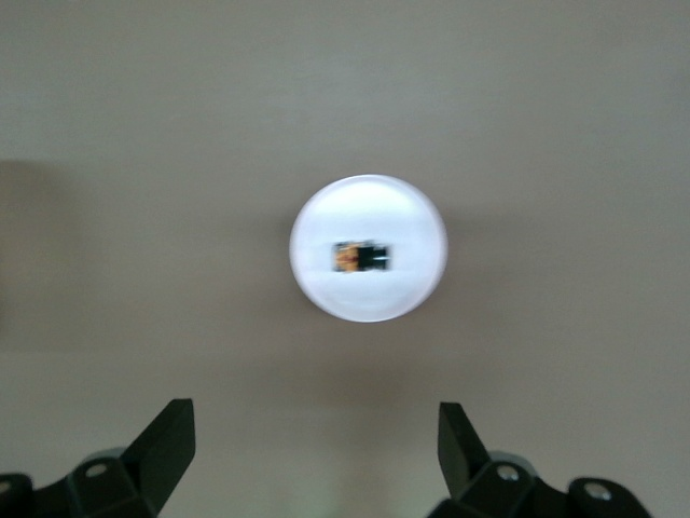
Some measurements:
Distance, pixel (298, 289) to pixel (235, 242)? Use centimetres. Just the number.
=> 10.0
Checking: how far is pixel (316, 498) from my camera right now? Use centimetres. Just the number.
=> 62.5
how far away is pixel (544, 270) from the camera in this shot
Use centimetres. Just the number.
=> 52.8
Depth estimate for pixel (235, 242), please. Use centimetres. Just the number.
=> 53.3
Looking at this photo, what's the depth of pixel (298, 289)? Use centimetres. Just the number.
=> 54.6
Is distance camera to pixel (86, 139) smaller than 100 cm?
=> yep
